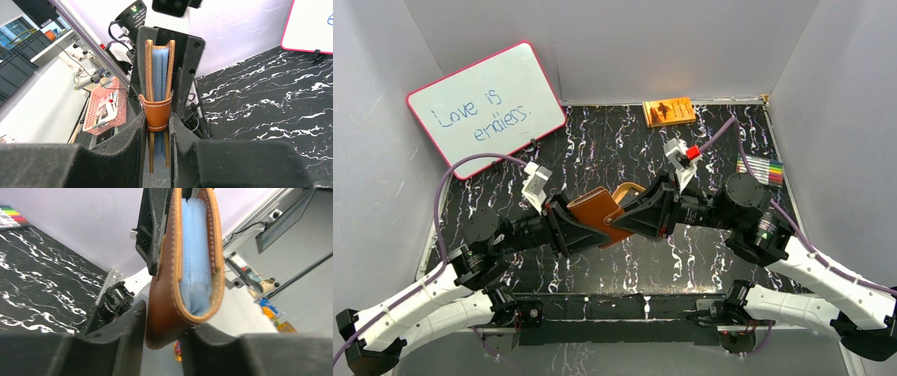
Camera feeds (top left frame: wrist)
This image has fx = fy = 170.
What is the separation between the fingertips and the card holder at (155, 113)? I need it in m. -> 0.019 m
